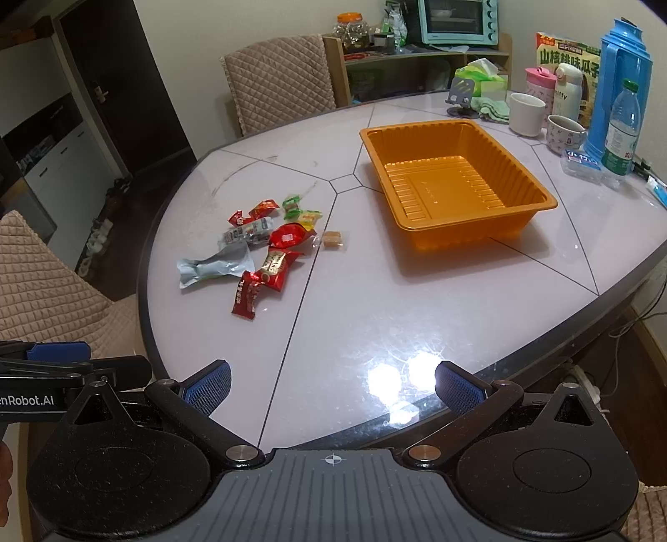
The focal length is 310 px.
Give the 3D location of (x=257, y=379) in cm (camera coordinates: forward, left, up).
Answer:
(31.5, 8.0, -9.7)

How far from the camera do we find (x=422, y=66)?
52.05 inches

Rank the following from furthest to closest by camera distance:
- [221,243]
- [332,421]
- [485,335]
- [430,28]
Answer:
1. [430,28]
2. [221,243]
3. [485,335]
4. [332,421]

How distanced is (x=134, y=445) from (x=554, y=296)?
40.2 centimetres

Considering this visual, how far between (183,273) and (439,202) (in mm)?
382

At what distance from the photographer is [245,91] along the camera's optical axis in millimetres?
1088

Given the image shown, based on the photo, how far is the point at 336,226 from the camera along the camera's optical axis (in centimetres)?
43.8

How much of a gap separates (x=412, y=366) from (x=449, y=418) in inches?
2.55

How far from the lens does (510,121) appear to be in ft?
1.797

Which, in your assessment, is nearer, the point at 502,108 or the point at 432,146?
the point at 432,146

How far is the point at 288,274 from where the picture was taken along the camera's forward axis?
0.398 meters

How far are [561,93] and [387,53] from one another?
0.826 metres

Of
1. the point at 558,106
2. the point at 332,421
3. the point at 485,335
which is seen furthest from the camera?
the point at 558,106

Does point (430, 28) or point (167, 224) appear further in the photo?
point (430, 28)

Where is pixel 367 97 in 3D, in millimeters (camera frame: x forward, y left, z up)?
(1400, -183, 989)

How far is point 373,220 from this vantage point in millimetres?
433

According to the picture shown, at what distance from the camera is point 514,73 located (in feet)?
3.576

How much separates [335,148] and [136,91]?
9.213 feet

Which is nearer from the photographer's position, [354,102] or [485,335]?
[485,335]

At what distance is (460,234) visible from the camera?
354mm

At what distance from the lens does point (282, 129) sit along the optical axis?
713mm

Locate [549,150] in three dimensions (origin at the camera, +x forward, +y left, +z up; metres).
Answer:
(0.498, -0.461, 0.292)

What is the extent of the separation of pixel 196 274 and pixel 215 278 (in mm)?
29
